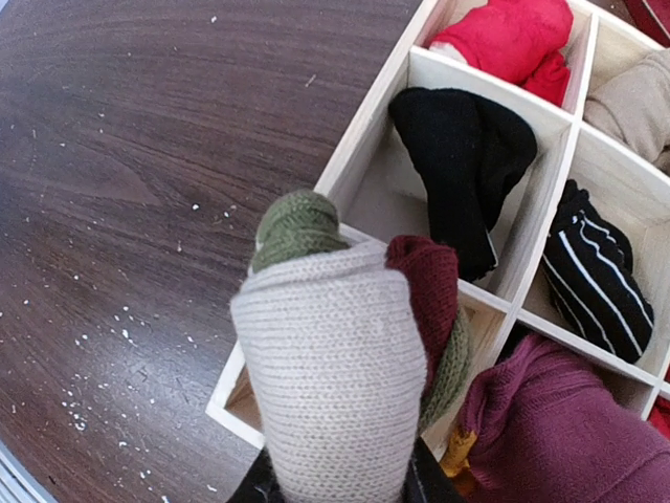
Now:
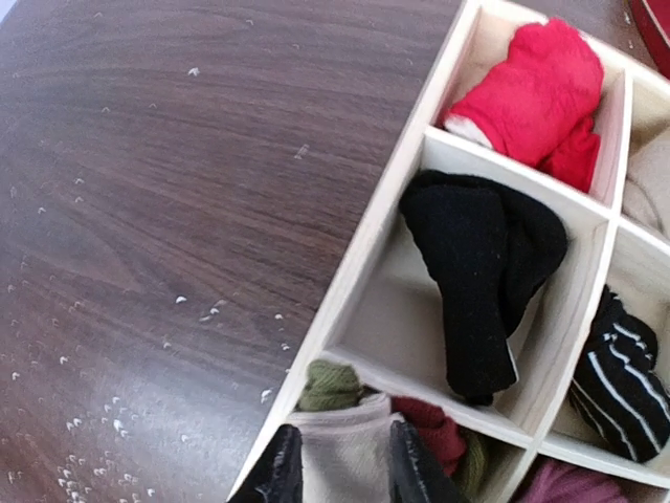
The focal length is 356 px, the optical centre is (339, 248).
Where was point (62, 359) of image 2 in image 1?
[75, 278]
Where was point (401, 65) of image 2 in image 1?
[397, 14]
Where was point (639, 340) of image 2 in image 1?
[608, 234]
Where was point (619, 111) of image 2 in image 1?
[584, 44]
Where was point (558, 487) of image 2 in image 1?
[541, 364]
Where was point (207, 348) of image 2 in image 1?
[217, 248]
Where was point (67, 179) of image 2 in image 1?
[89, 116]
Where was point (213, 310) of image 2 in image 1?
[225, 214]
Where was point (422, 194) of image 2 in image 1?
[407, 95]
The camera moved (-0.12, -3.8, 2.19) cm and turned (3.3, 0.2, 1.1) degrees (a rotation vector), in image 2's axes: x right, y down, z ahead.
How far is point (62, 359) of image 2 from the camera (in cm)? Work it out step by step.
Match in image 1: (75, 278)
Lens distortion: too large to triangulate
Depth: about 17.8 cm
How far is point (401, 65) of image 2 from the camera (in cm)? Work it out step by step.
Match in image 1: (397, 14)
Lens distortion: too large to triangulate
Depth: about 18.5 cm
